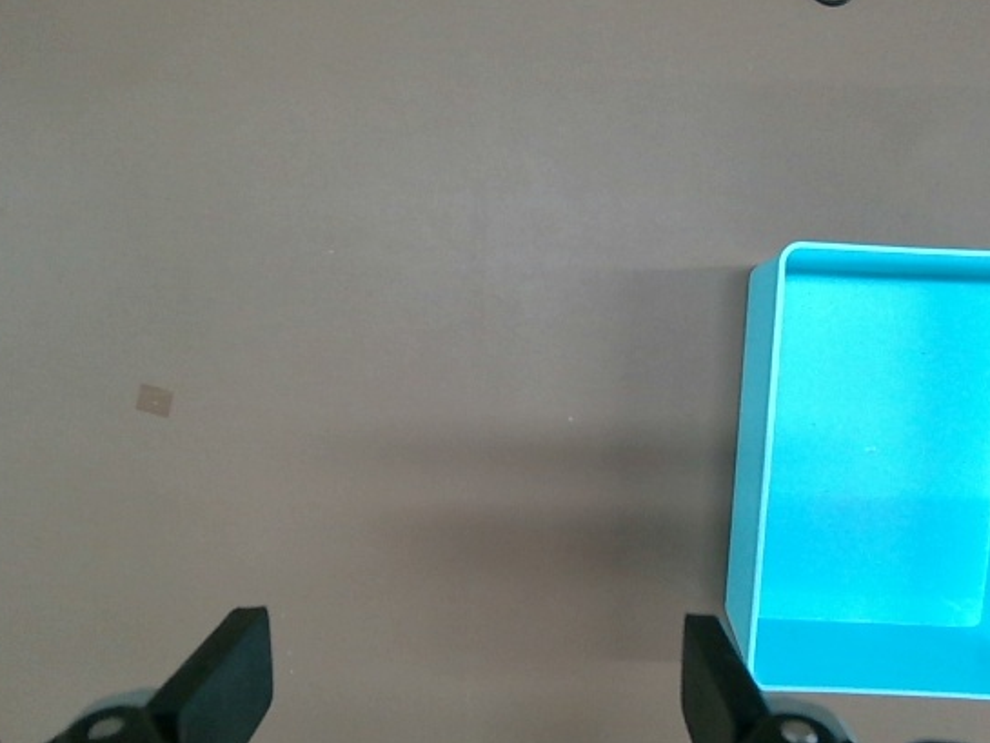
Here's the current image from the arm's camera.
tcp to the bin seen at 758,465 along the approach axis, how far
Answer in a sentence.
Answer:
In the gripper's forward direction, the gap from the tips to the bin seen at 758,465 measures 34.0 centimeters.
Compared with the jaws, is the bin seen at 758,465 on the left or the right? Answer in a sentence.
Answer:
The bin seen at 758,465 is positioned to the gripper's right.
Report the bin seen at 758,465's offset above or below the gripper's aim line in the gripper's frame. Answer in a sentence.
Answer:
The TCP, moving up or down in the gripper's own frame to center on the bin seen at 758,465, needs to go 4.6 centimeters down.
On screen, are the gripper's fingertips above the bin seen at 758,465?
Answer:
No.
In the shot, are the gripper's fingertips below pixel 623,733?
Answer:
No.
